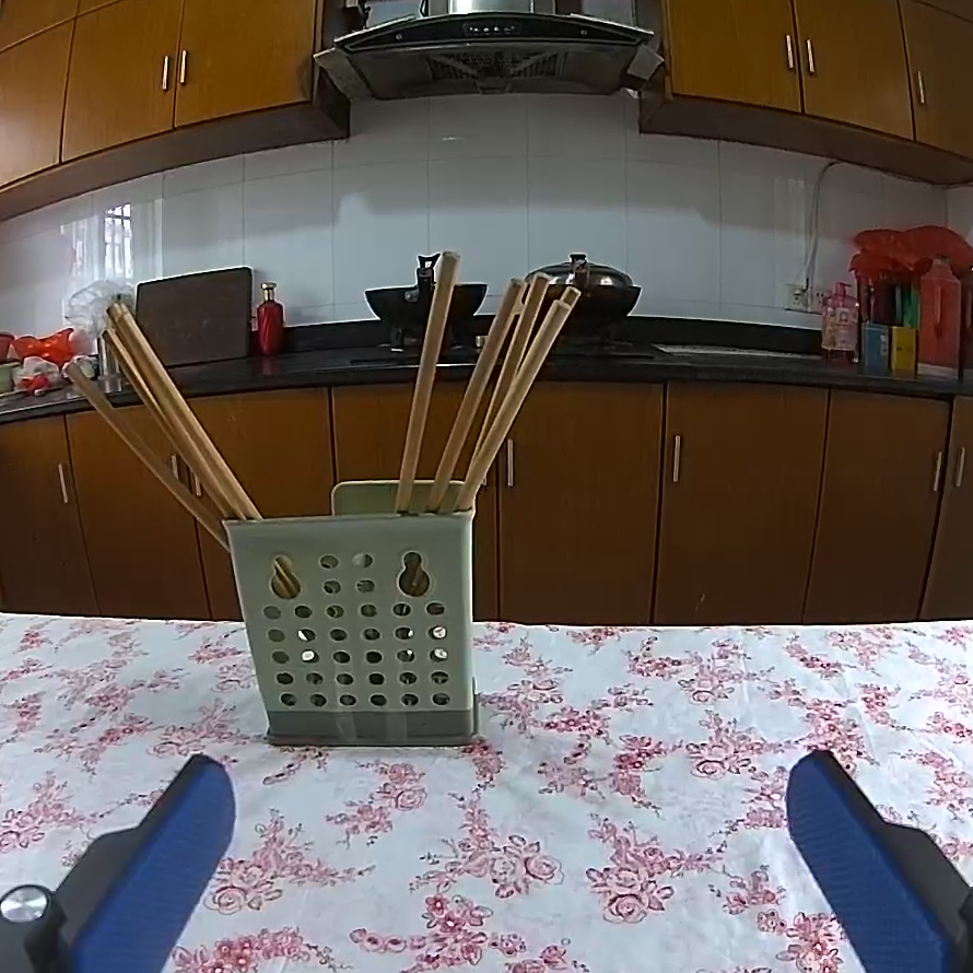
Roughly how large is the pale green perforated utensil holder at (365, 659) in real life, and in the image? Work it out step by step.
Physical size ≈ 15.7 cm
Edge pixels: (349, 483), (355, 745)
Size in the image = sqrt((355 - 349)^2 + (745 - 483)^2) = 262 px
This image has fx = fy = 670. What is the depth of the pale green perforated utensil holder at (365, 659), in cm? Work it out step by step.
Distance = focal length * physical size / size in the image = 670 * 15.7 / 262 = 40.1 cm
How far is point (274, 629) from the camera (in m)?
0.359
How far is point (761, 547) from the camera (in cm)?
159.6
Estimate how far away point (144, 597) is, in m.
1.637
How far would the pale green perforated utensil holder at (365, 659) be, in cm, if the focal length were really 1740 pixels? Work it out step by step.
Distance = focal length * physical size / size in the image = 1740 * 15.7 / 262 = 104.3 cm
